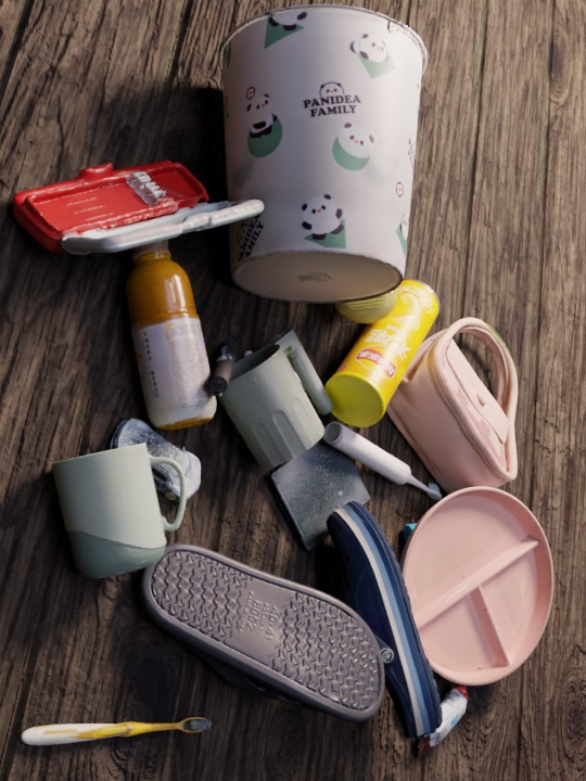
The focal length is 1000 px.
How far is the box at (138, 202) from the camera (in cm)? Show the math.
Edges: (54, 251), (261, 200)
Physical span parallel to the image plane ≈ 20.3 cm
Span in pixels = √((261 - 54)² + (251 - 200)²) = 213 px
Distance from the camera = focal length × physical span / span in pixels = 1000 × 20.3 / 213 = 95.3 cm
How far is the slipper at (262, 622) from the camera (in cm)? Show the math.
Edges: (140, 580), (385, 678)
Physical span parallel to the image plane ≈ 25.6 cm
Span in pixels = √((385 - 140)² + (678 - 580)²) = 264 px
Distance from the camera = focal length × physical span / span in pixels = 1000 × 25.6 / 264 = 97.0 cm
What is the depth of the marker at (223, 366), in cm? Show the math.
Edges: (230, 343), (213, 396)
Physical span parallel to the image plane ≈ 5.6 cm
Span in pixels = √((230 - 213)² + (396 - 343)²) = 56 px
Distance from the camera = focal length × physical span / span in pixels = 1000 × 5.6 / 56 = 100.0 cm
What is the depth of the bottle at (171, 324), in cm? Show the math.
Edges: (150, 244), (187, 428)
Physical span parallel to the image plane ≈ 18.3 cm
Span in pixels = √((187 - 150)² + (428 - 244)²) = 188 px
Distance from the camera = focal length × physical span / span in pixels = 1000 × 18.3 / 188 = 97.3 cm
